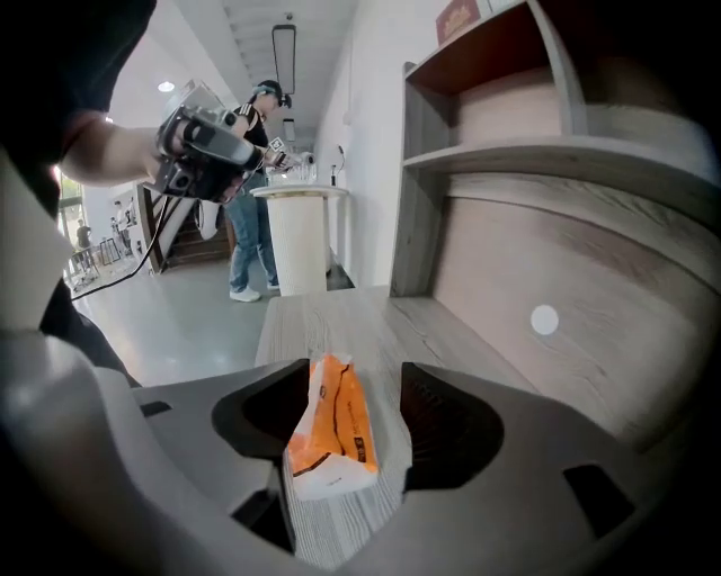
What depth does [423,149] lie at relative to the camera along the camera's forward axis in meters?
0.31

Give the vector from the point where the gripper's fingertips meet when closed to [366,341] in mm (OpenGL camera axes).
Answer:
(25, -61, -214)

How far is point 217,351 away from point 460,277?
4.530ft

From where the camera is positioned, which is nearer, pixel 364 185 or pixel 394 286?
pixel 394 286

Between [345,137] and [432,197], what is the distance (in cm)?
127.3

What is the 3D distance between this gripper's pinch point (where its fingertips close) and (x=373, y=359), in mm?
196

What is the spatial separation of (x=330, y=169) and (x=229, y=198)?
1.25 m

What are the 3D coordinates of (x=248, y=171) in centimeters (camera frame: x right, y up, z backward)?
(-11.5, 11.7, -14.1)

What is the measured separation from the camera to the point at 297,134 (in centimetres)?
338.7

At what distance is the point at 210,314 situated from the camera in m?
1.21

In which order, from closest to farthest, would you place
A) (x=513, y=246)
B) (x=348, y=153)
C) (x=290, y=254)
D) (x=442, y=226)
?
(x=513, y=246) → (x=442, y=226) → (x=290, y=254) → (x=348, y=153)

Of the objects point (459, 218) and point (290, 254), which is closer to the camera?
point (459, 218)

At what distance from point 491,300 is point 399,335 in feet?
0.68

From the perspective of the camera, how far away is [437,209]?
0.39 m

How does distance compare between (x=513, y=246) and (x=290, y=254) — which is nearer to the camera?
(x=513, y=246)

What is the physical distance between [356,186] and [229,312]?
143.6 cm

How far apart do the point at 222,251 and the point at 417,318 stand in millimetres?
2926

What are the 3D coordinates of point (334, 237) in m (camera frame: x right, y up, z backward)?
(-0.280, 0.537, -1.968)

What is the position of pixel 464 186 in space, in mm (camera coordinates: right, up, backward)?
(234, 212, -305)

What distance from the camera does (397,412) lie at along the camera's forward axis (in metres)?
0.20

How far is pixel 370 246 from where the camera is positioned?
0.92m

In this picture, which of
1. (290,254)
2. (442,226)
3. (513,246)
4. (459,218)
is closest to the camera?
(513,246)

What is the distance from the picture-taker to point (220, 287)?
5.259ft

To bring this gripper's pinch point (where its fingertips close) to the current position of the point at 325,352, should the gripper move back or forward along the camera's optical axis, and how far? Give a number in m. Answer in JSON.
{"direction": "forward", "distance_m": 0.185}

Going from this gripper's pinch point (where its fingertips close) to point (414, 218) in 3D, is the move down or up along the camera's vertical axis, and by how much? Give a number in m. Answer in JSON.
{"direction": "up", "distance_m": 0.208}

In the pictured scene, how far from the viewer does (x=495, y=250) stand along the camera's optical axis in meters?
0.28

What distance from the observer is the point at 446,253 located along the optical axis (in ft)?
1.33
